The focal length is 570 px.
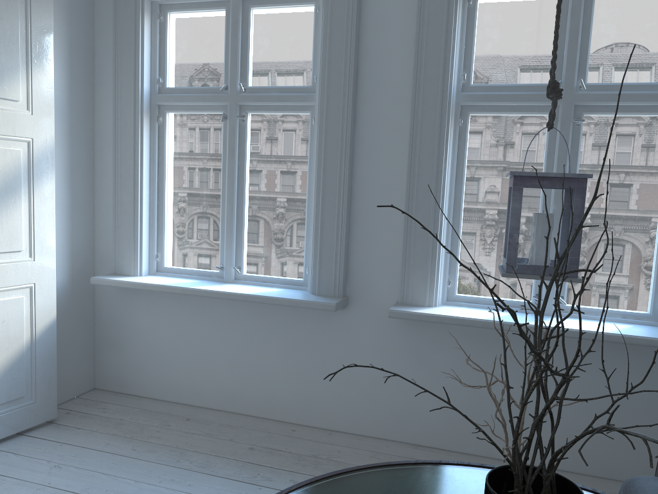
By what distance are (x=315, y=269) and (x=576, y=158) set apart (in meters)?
1.38

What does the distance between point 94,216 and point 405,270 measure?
1938 millimetres

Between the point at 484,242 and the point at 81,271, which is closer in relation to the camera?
the point at 484,242

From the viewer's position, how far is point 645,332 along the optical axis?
2485 millimetres

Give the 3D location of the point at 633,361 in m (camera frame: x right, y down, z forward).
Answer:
(1.41, 0.48, 2.64)

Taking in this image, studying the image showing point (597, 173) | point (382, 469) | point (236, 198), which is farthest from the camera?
point (236, 198)

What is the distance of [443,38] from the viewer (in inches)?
106

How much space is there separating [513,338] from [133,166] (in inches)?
89.4

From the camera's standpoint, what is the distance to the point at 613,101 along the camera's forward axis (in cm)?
259

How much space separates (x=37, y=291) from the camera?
2893 millimetres

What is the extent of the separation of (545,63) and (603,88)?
284mm

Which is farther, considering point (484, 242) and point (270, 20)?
point (270, 20)

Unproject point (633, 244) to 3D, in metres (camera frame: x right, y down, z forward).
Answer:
(1.43, -0.06, 2.66)

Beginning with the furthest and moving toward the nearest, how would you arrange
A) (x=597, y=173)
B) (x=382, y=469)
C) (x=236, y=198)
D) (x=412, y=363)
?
(x=236, y=198) → (x=412, y=363) → (x=597, y=173) → (x=382, y=469)

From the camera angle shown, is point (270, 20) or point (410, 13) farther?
point (270, 20)

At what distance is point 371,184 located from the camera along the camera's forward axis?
9.61ft

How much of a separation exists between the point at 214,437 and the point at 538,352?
100 inches

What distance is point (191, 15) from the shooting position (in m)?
3.23

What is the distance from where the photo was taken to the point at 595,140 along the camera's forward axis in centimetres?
267

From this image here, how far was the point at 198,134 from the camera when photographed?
129 inches

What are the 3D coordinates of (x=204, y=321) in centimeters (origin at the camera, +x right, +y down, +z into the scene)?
(-72, 37, 330)

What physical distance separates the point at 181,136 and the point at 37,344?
137 cm

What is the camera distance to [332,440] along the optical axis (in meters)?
3.00
